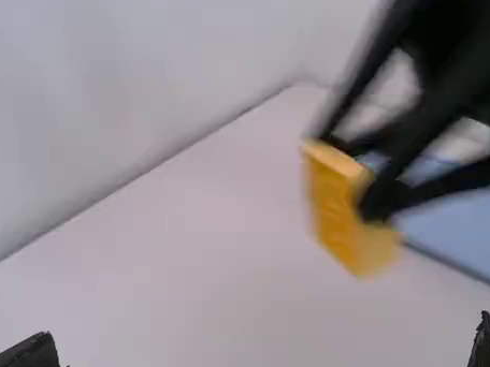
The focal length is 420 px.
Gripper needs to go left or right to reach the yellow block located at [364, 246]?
right

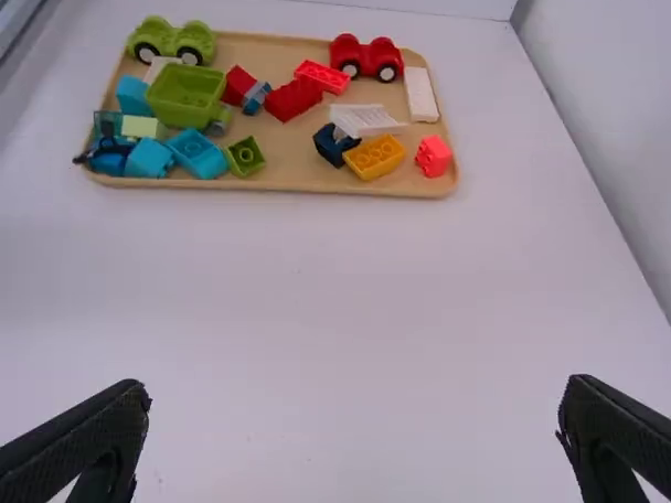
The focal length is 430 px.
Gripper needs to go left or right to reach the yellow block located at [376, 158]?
right

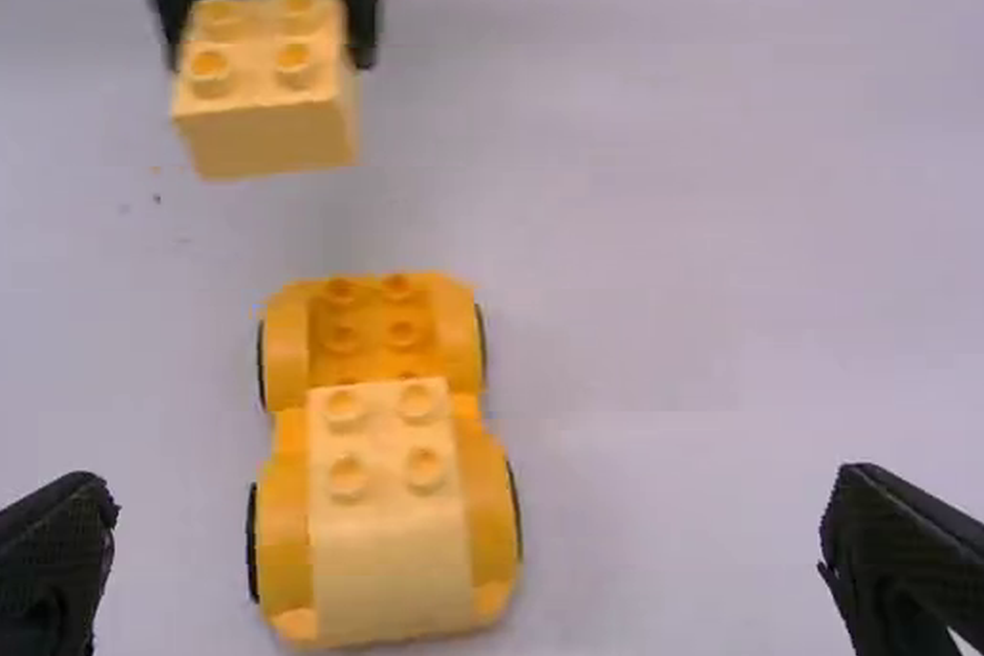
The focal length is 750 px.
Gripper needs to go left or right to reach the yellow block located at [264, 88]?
left

